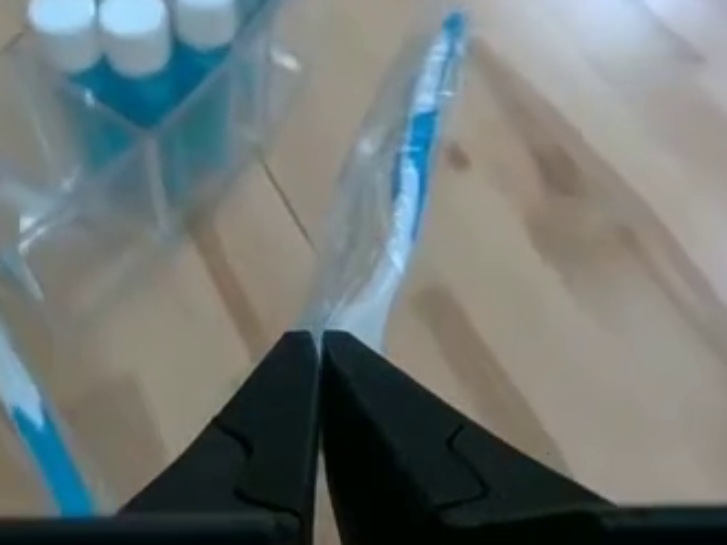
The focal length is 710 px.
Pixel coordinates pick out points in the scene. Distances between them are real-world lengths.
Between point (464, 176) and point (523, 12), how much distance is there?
115 mm

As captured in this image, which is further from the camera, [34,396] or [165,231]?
[165,231]

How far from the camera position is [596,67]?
0.376 meters

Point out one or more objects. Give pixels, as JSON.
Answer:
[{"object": "wrapped toothbrush", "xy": [387, 165]}]

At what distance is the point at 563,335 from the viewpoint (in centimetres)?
30.5

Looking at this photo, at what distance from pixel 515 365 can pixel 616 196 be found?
10.0 cm

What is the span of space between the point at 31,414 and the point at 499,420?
17.6 centimetres

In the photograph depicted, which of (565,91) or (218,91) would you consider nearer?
(218,91)

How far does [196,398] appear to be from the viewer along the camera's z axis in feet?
0.880

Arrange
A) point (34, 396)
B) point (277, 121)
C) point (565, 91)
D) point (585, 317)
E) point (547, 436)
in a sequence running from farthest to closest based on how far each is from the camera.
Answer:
point (565, 91) > point (277, 121) > point (585, 317) > point (547, 436) > point (34, 396)

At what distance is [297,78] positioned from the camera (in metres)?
0.347

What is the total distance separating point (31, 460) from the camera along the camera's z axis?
0.813 ft

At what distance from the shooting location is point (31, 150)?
1.006 feet

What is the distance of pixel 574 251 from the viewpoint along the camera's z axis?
1.062ft

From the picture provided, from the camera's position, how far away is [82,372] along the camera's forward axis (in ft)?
0.872

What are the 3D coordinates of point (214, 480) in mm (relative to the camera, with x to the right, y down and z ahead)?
(-13, 18, 62)

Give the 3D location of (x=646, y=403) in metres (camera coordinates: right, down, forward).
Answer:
(0.108, 0.050, 0.296)
